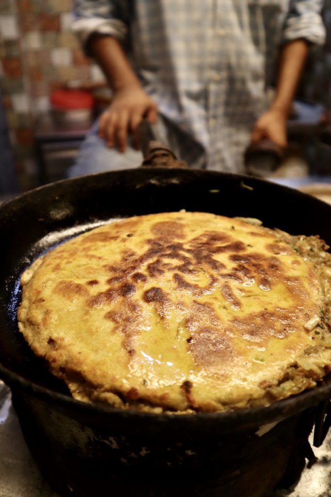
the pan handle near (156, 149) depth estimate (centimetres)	109.8
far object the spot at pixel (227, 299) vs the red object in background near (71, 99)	red object in background near (71, 99)
